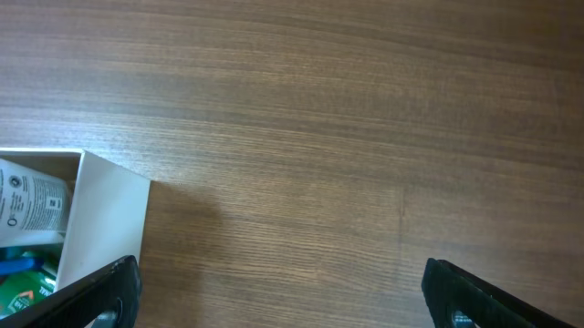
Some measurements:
Q1. Question for the scene: gripper goes 200 millimetres ahead in its facing direction — is the green packet still beyond it? Reply YES or NO.
A1. NO.

Q2. To point the jaws dead-on at the green packet, how much should they move horizontally and vertically in the tool frame? Answer in mm. Use signs: + is right and up.
A2. (-223, -128)

